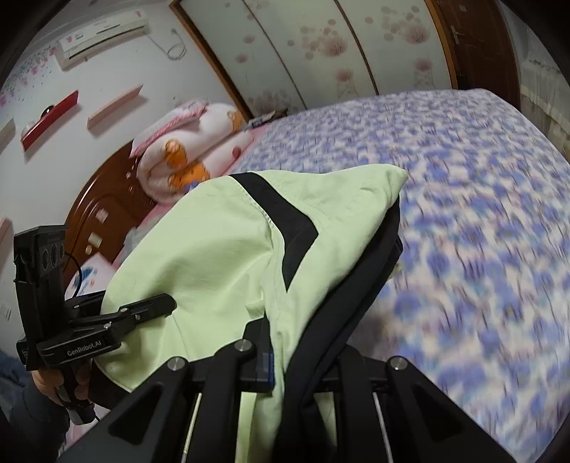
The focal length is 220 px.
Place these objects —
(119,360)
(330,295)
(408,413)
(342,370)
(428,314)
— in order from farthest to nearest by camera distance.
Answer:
(428,314)
(119,360)
(330,295)
(342,370)
(408,413)

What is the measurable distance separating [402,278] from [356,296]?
0.282 metres

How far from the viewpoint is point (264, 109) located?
77.30 inches

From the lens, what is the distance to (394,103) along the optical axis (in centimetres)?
81.4

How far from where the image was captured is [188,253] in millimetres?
167

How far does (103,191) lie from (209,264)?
4.373 feet

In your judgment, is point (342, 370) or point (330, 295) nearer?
point (342, 370)

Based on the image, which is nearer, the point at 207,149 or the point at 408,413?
the point at 408,413

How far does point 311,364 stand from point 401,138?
742mm

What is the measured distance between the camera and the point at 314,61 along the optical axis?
4.418 ft

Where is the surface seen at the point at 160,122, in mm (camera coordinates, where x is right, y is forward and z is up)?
(-619, 827, 608)

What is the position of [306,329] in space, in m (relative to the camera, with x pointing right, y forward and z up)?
(0.008, 0.084, -0.034)

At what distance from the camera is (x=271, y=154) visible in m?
0.950

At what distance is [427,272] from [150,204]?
1481 mm

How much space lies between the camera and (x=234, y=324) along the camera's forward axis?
142 mm

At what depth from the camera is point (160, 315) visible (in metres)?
0.153

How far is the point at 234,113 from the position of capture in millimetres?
1120

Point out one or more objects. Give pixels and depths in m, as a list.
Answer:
- green garment [214, 249]: 0.165 m
- wooden headboard [103, 217]: 0.952 m
